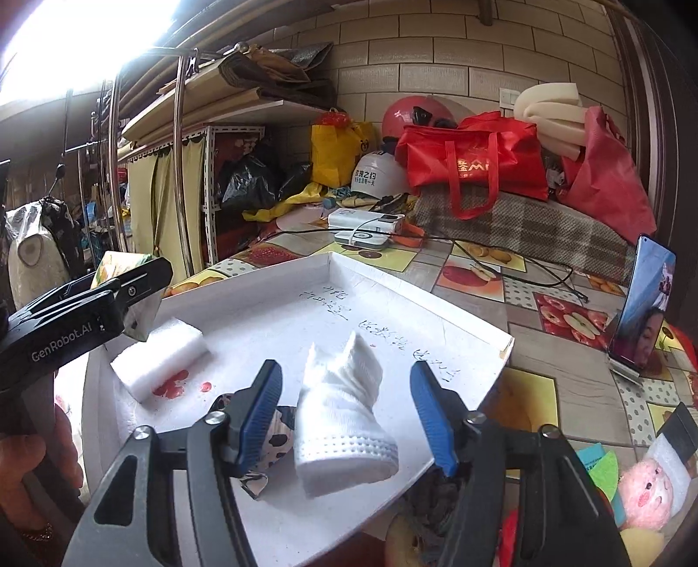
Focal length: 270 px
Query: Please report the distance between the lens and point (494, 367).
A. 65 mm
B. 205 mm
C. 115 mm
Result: B
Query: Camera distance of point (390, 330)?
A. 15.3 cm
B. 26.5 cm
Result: B
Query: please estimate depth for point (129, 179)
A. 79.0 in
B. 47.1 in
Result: B
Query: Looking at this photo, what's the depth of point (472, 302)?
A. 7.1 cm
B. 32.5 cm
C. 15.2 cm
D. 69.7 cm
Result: B
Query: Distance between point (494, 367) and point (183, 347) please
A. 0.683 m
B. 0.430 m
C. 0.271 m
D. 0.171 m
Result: C
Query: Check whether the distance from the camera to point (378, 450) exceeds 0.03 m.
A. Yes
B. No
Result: A
